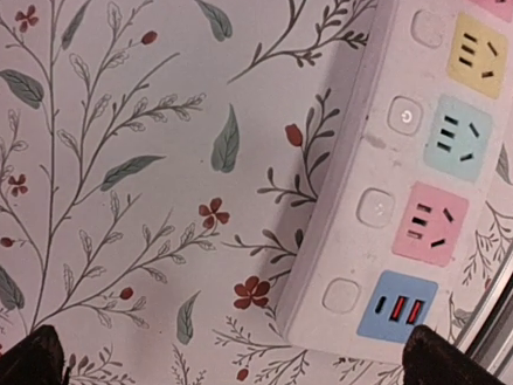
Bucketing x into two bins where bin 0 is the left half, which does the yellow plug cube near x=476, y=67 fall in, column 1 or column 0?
column 1
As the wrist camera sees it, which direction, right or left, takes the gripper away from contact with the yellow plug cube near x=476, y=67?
left
